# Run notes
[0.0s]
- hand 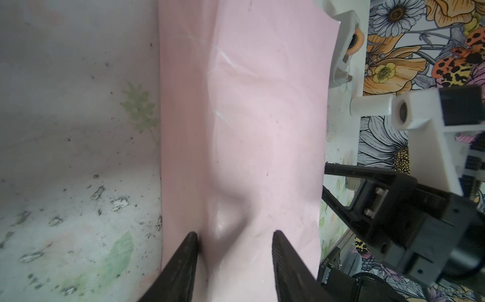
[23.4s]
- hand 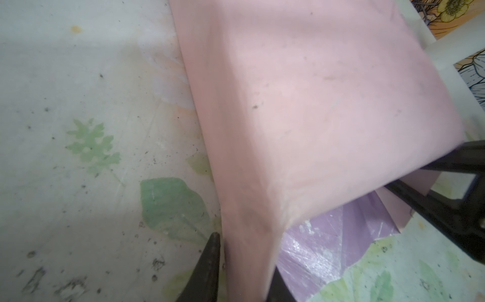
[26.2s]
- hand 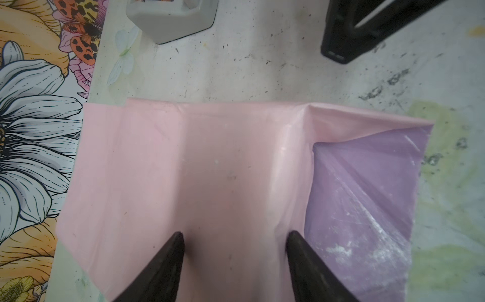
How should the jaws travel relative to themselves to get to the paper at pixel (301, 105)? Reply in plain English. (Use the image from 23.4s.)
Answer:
Travel 2.2 cm right, 7.4 cm up and 0.7 cm back.
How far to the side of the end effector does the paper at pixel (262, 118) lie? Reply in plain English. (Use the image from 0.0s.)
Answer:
Around 1.7 cm right.
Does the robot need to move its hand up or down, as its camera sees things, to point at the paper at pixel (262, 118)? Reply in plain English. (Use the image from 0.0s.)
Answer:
Move up in the image.
